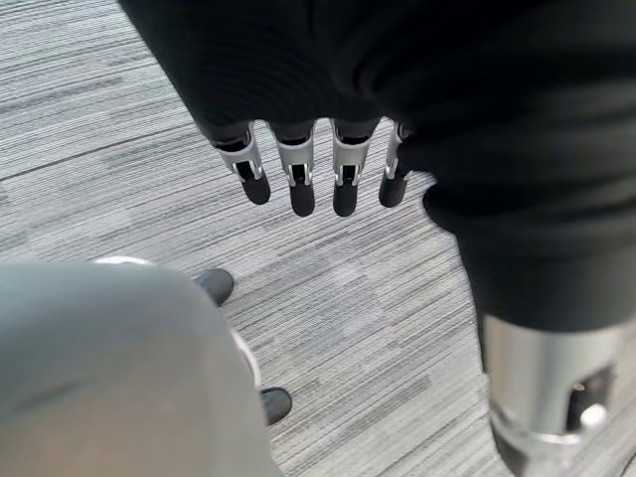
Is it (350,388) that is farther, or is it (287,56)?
(350,388)

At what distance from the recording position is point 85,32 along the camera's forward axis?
536mm

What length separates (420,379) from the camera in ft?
2.229

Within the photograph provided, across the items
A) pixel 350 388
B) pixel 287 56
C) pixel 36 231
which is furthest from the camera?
pixel 350 388

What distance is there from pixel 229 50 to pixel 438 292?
0.715 m

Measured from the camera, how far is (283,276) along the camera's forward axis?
60.0 centimetres

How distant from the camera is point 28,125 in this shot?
0.498 m

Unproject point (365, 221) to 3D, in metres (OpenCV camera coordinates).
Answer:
(0.086, -0.074, 0.664)

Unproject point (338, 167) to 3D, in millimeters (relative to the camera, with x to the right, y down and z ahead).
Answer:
(7, -47, 165)

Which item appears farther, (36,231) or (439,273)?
(439,273)

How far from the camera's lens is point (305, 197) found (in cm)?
19.2

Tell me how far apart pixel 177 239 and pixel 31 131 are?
0.278 metres

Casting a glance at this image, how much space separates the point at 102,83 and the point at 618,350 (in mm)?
722

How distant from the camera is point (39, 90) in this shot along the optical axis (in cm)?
50.7

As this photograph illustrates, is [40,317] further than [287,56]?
Yes

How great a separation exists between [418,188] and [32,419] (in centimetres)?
70.9

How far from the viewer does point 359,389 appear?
632 millimetres

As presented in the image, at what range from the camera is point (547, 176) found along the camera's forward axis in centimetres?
5.0

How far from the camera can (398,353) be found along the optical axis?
2.187 ft

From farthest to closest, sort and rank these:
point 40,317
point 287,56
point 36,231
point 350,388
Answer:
point 350,388, point 36,231, point 40,317, point 287,56

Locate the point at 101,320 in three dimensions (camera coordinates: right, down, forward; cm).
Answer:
(-13.3, 3.9, 18.7)

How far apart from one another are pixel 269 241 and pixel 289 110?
51.8cm
